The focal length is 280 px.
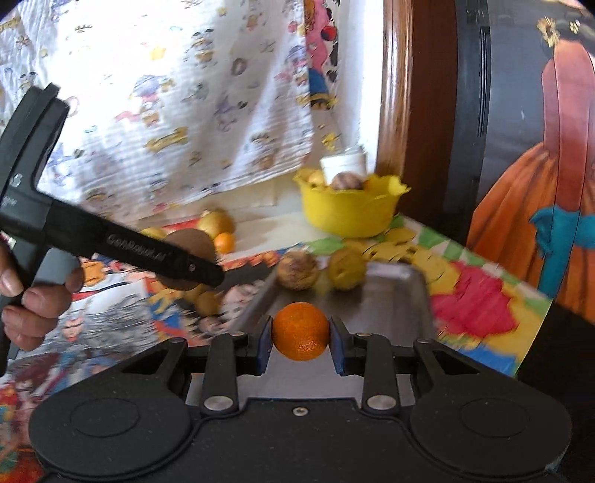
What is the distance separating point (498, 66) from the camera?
1.380ft

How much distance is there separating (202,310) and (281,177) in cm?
35.7

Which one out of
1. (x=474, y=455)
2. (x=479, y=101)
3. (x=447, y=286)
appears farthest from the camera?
(x=479, y=101)

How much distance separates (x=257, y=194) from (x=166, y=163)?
209 mm

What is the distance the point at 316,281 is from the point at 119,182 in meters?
0.33

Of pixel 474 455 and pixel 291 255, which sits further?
pixel 291 255

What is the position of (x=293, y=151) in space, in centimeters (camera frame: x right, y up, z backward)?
(-1.3, 20.8, -51.9)

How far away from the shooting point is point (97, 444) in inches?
1.28

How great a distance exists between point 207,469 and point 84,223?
0.12 meters

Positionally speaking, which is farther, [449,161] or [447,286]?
[449,161]

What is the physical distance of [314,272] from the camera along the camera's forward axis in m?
0.34

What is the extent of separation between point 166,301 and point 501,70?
0.83 m

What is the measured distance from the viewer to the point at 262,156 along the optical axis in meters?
0.49

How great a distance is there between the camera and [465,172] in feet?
2.01

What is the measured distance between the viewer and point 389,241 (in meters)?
0.50

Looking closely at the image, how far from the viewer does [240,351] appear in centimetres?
9.9

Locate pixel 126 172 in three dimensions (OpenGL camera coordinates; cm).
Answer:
(-26.4, 12.9, -34.8)

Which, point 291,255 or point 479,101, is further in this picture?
point 479,101

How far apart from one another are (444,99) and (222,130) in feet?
1.74

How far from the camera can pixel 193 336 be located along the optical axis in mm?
266

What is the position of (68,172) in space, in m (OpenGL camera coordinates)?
(-0.346, 0.126, -0.290)

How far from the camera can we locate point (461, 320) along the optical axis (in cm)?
29.4

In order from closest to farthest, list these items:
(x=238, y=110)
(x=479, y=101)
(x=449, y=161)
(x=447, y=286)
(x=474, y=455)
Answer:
(x=474, y=455) < (x=447, y=286) < (x=238, y=110) < (x=479, y=101) < (x=449, y=161)
